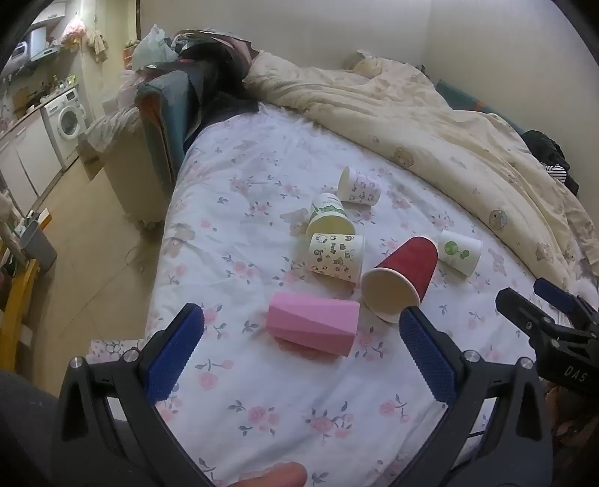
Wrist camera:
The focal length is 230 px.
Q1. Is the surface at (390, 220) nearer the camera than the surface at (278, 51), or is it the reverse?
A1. surface at (390, 220)

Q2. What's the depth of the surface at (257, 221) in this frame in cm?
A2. 38.7

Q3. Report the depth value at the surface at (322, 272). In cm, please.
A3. 31.0

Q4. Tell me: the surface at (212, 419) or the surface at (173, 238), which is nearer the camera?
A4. surface at (212, 419)

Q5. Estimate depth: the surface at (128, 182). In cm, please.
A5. 67.2

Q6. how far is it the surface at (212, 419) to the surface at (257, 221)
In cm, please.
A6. 30.7

